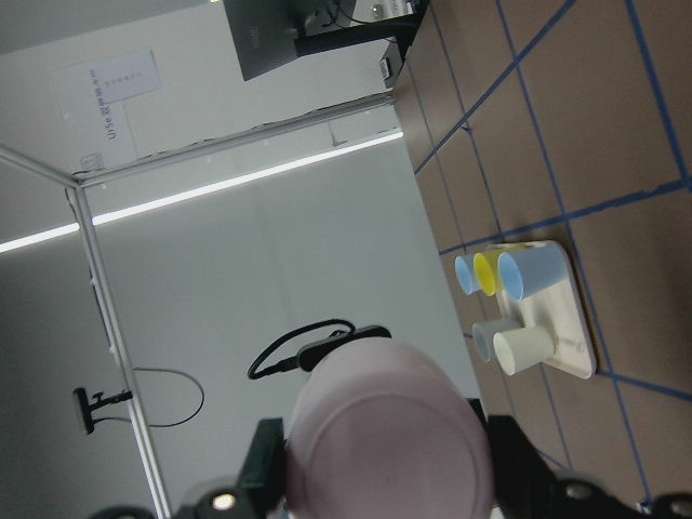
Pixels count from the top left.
[request] What is the distance between the camera and the surface at <641, 71>? A rough figure will do. Answer in a sentence.
[reply] From the viewpoint of this photo, the surface at <641, 71> is 507 millimetres away.
[request] i need the depth for the surface at <558, 183>
A rough figure will do. Answer in a sentence.
[reply] From the viewpoint of this photo, the surface at <558, 183> is 721 millimetres away.
[request] Give me the range from the camera to the surface at <327, 258>. A rough figure will do. Answer in a sentence.
[reply] In camera coordinates, the surface at <327, 258> has a depth of 2603 millimetres.
[request] How far is the surface at <443, 442> away from the surface at <558, 183>? A rough figure will do. Answer in a sentence.
[reply] In the real scene, the surface at <443, 442> and the surface at <558, 183> are separated by 655 millimetres, point to point.
[request] What's the range from the camera to the surface at <124, 137>? A rough figure will do. Answer in a sentence.
[reply] The distance between the lens and the surface at <124, 137> is 2665 millimetres.
